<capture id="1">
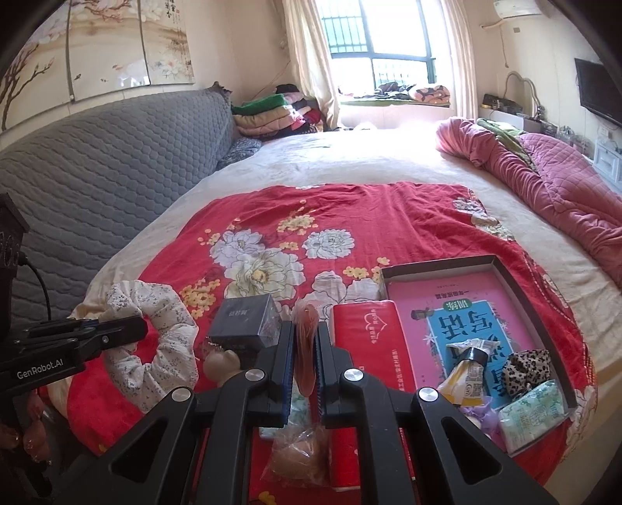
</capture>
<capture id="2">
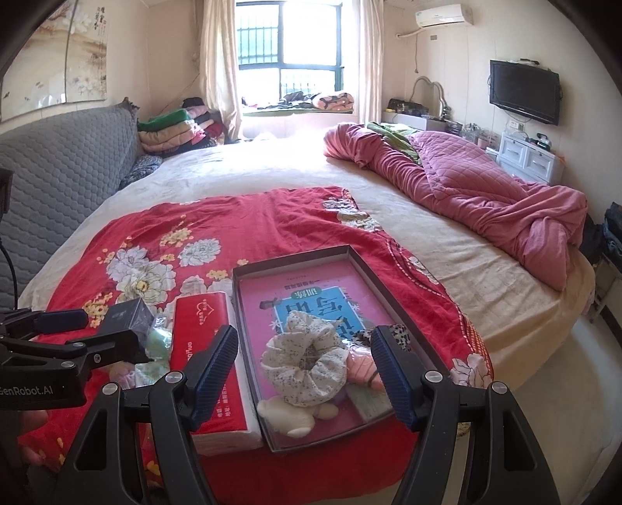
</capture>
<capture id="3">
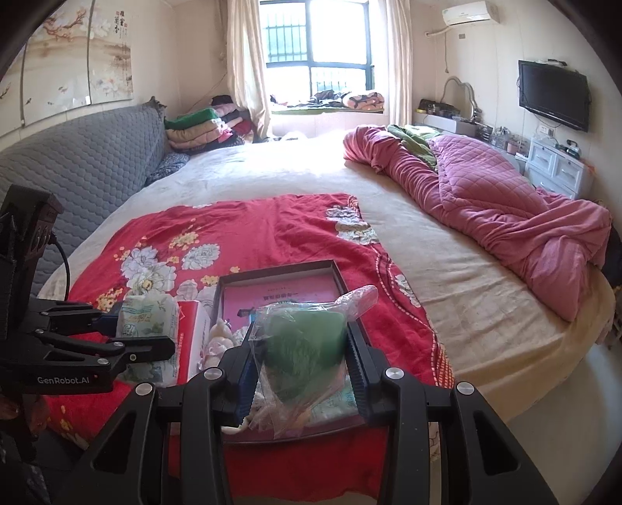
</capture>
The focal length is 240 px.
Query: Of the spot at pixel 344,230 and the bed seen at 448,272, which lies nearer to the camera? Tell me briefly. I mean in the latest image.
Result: The bed seen at 448,272, I think.
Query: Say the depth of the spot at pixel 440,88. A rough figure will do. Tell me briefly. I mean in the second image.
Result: Around 7 ft.
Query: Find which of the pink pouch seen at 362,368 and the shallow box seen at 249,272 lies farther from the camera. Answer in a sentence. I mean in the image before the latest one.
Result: The shallow box is farther.
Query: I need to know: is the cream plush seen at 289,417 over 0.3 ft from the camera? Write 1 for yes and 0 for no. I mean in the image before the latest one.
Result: 1
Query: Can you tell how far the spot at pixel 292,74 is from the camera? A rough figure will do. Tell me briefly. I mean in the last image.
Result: Roughly 9 ft.
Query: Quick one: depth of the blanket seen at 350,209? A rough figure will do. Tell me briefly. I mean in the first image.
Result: Maybe 2 ft.
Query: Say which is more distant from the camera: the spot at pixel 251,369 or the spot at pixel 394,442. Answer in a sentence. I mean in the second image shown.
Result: The spot at pixel 251,369 is further.
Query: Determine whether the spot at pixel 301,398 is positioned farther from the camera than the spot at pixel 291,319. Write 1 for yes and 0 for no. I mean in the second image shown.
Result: 0
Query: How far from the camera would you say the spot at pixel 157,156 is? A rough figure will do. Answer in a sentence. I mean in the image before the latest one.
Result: That's 5 ft.
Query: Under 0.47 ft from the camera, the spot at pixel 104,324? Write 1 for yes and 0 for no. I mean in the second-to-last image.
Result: 0
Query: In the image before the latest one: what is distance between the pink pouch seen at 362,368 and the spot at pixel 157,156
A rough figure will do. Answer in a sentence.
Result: The distance is about 6 ft.
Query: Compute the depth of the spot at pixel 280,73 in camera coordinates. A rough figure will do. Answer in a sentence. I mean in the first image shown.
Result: It's 7 ft away.
